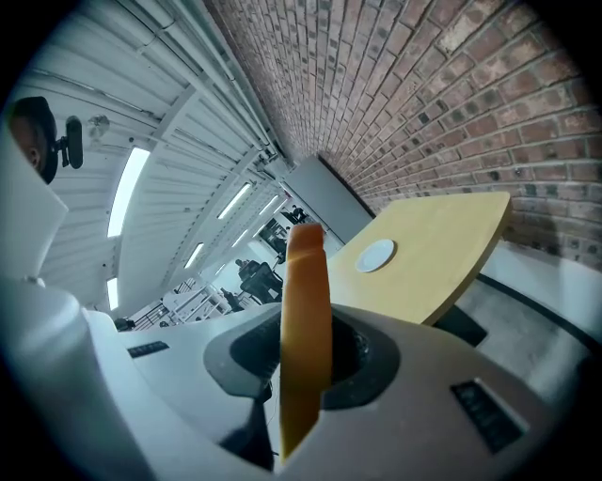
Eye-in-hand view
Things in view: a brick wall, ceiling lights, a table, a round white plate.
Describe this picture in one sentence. A wide, tilted view from a gripper shows an elongated orange-yellow object in front of the camera, with a white plate on a light wooden table beside a brick wall.
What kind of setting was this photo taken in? An indoor workspace
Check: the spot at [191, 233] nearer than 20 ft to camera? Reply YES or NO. YES
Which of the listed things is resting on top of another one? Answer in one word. Plate
